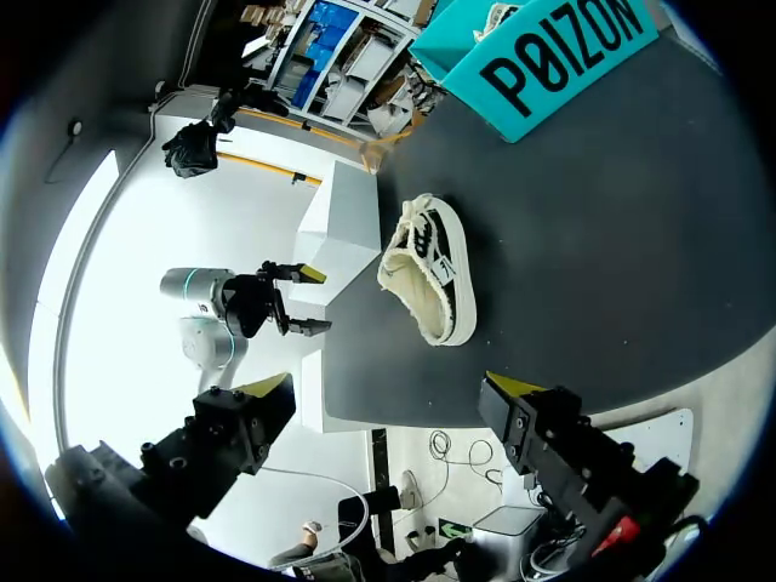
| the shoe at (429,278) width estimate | 134 mm. |
